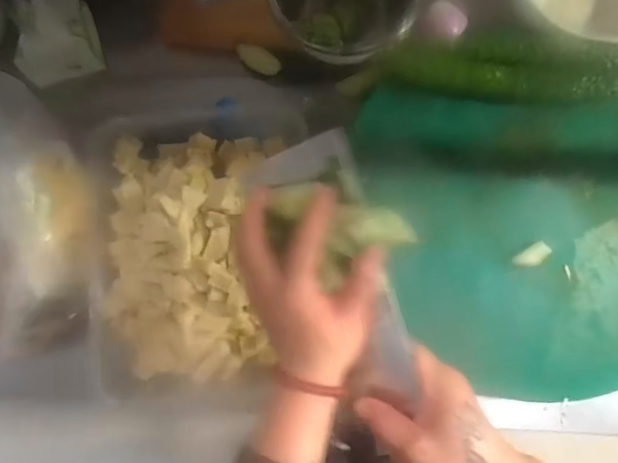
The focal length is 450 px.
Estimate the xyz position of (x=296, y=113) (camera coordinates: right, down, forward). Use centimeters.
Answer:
(-1.4, -13.5, 51.3)

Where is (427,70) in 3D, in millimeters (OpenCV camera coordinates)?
(134, -183, 508)

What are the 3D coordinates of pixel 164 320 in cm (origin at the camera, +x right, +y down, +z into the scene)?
(-15.9, 9.8, 49.3)

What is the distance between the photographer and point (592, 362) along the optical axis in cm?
46.3

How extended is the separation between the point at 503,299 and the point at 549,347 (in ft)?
0.212

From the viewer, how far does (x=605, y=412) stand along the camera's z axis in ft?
1.682

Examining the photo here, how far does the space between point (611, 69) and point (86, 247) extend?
604mm

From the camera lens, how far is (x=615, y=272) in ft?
1.574

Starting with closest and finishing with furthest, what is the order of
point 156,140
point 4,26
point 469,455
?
point 469,455 < point 156,140 < point 4,26

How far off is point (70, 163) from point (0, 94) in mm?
92

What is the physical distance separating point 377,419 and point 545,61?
1.336 feet

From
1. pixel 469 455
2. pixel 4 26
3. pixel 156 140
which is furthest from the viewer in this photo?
pixel 4 26

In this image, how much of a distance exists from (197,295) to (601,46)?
0.504m

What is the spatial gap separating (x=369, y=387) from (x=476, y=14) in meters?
0.463

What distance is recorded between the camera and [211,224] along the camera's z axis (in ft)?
1.601

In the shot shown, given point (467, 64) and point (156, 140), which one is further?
point (156, 140)

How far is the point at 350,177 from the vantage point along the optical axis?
35.3 cm

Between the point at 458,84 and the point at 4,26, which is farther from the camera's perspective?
the point at 4,26

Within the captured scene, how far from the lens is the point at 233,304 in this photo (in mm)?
464

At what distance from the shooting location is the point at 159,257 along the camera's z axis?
1.553 ft

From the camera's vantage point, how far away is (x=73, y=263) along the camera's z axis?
49.5cm

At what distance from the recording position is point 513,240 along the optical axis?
482 millimetres

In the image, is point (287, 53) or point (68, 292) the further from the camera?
point (287, 53)
